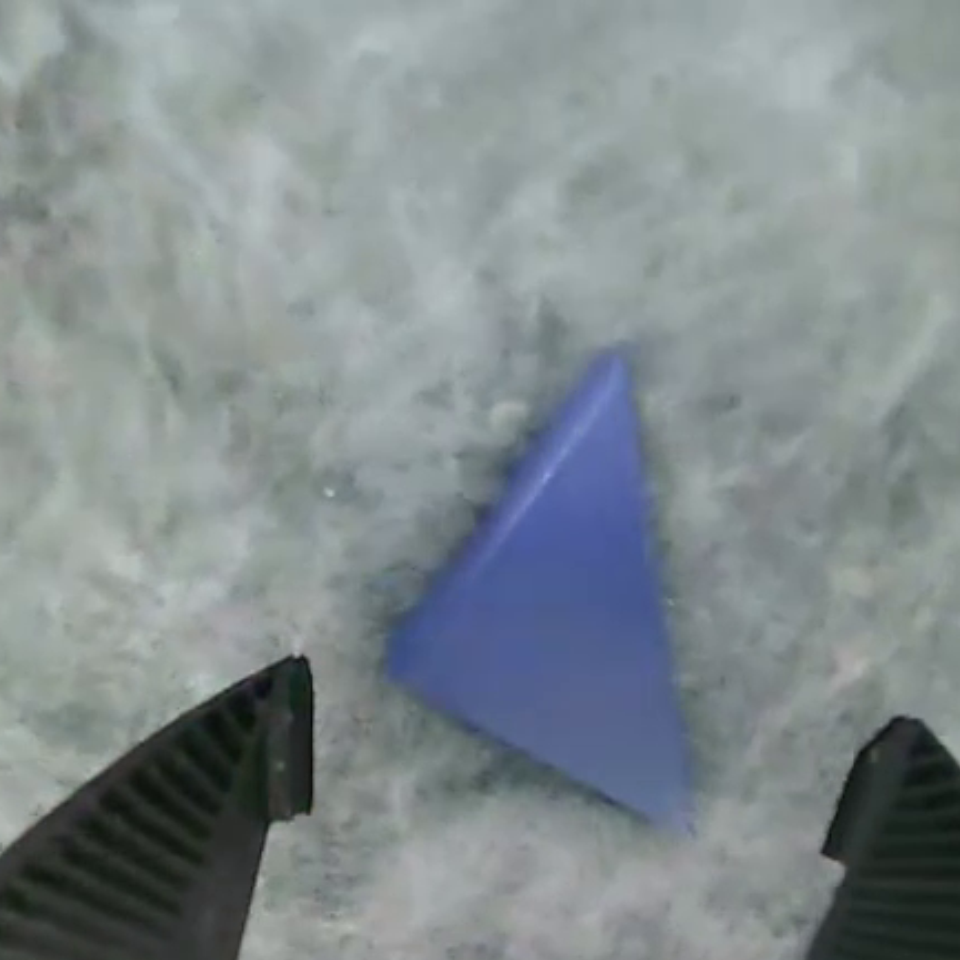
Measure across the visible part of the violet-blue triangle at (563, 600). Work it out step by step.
True size ≈ 3.2 cm
Edge pixels: (398, 626), (661, 586)
Size in the image = sqrt((661 - 398)^2 + (626 - 586)^2) = 266 px
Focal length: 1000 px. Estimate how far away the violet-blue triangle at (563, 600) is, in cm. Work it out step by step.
Distance from the camera = focal length * true size / size in the image = 1000 * 3.2 / 266 = 12.0 cm
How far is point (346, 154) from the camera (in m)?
0.105
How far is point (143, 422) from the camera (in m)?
0.116
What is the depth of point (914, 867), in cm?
9.3
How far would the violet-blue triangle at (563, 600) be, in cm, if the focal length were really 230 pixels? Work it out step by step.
Distance from the camera = focal length * true size / size in the image = 230 * 3.2 / 266 = 2.8 cm
